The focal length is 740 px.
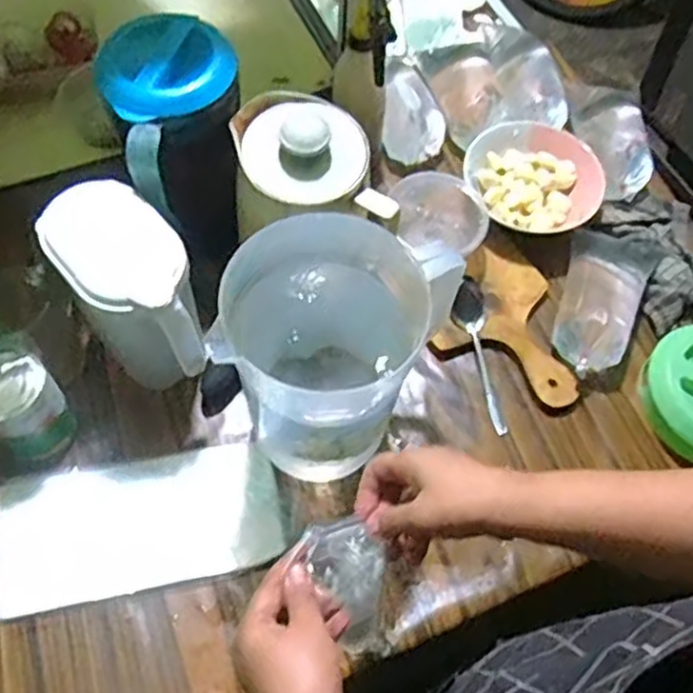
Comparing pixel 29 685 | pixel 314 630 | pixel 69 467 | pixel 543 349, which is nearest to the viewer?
pixel 314 630

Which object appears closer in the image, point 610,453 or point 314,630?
point 314,630

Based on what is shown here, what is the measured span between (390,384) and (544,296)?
32.8 centimetres

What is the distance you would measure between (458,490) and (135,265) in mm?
335

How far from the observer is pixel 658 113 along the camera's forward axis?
5.297 ft

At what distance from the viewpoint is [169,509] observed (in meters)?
0.71

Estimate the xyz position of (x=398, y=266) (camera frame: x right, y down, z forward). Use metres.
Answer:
(0.042, -0.065, 0.591)

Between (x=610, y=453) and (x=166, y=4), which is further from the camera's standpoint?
(x=166, y=4)

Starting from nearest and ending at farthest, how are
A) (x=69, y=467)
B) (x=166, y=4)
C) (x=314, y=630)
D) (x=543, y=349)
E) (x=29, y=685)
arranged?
(x=314, y=630) < (x=29, y=685) < (x=69, y=467) < (x=543, y=349) < (x=166, y=4)

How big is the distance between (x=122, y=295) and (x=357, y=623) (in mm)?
352

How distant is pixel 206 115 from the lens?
25.44 inches

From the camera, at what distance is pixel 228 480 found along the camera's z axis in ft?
2.35

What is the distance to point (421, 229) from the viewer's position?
0.81 metres

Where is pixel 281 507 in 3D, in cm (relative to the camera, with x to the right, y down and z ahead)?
(-6.3, 15.6, 71.0)

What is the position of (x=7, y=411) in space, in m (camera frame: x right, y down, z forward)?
(-0.298, 0.057, 0.645)

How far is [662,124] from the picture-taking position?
5.263 feet

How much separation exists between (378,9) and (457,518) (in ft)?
1.68

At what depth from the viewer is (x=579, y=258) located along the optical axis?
84.2 centimetres

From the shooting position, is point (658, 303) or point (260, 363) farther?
point (658, 303)

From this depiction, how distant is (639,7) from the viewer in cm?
208.2

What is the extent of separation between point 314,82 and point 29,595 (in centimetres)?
64.4

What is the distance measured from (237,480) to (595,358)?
0.39m

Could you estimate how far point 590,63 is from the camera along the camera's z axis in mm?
2175
